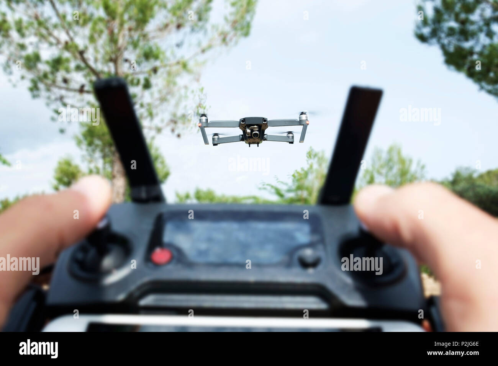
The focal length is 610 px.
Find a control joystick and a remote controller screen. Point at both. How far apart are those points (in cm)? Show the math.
Control joystick: at (377, 253), depth ≈ 25.7 cm
Remote controller screen: at (236, 240), depth ≈ 26.1 cm
Difference in the image plane ≈ 6.0 cm
Depth difference = 26.1 − 25.7 = 0.4 cm
Straight-line distance = √(difference in the image plane² + depth difference²) = √(6.0² + 0.4²) = 6.0 cm
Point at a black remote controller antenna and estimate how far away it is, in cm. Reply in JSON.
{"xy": [128, 139], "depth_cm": 27.7}
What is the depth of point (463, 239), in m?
0.207
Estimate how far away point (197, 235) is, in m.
0.265
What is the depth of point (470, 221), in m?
0.210
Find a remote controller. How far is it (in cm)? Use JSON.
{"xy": [236, 251], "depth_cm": 25.8}
